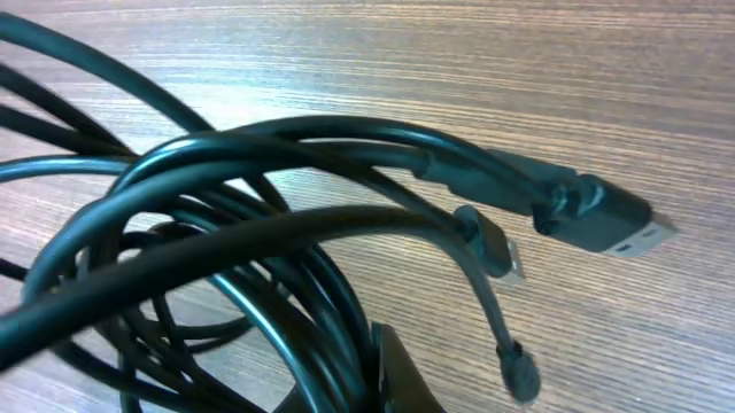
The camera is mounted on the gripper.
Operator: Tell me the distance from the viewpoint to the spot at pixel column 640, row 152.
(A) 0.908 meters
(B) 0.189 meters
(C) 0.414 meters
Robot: (B)
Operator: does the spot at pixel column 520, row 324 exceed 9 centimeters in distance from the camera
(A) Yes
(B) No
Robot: (A)
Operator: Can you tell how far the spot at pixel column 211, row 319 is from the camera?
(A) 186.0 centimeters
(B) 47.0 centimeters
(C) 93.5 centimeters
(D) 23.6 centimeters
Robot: (D)
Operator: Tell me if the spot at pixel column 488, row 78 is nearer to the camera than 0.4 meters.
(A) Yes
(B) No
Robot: (A)
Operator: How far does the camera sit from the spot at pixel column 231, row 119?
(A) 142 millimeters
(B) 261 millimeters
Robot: (B)
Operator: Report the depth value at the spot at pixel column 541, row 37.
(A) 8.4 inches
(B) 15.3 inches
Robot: (A)
